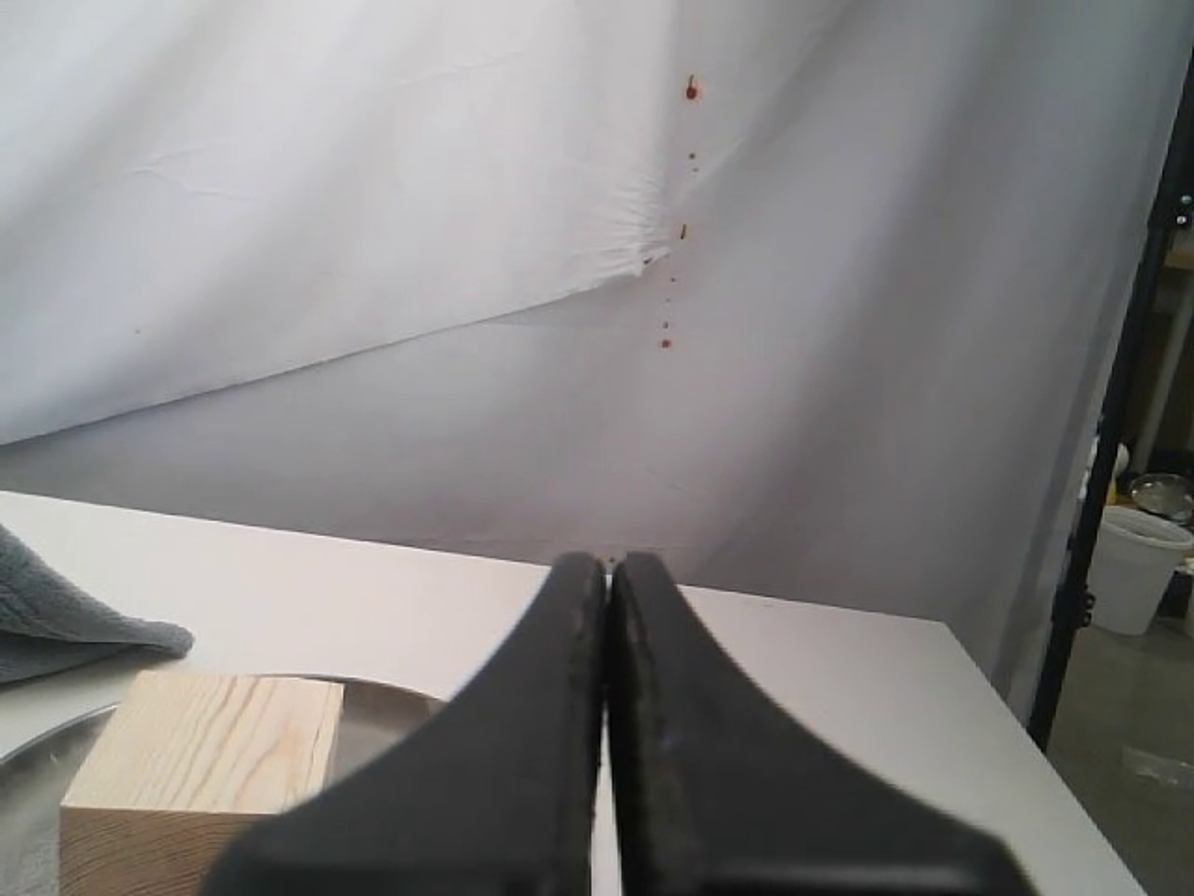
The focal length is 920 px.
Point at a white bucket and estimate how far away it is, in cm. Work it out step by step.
Position in the image: (1142, 549)
Edges: (1112, 629), (1152, 518)
Span in the image = sqrt((1152 - 1112)**2 + (629 - 518)**2) = 118 px
True span ~ 32.9 cm
Depth = focal length * true span / span in the image = 920 * 32.9 / 118 = 256.5 cm
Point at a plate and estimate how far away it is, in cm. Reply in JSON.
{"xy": [383, 714], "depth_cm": 49.1}
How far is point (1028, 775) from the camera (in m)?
0.540
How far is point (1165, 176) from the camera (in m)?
0.902
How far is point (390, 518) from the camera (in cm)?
98.9
